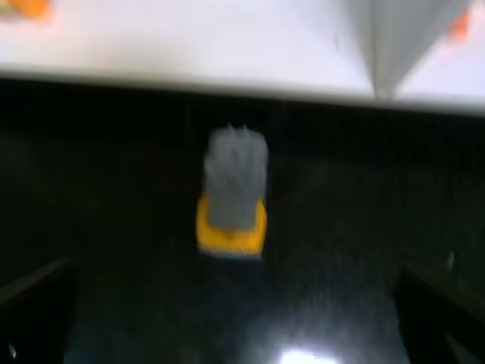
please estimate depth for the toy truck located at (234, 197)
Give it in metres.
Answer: Around 0.248 m.
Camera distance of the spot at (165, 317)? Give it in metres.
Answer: Depth: 0.284 m.
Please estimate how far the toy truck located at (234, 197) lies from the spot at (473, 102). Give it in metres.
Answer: The distance is about 0.180 m.
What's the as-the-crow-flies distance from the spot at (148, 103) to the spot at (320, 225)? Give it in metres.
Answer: Around 0.212 m.
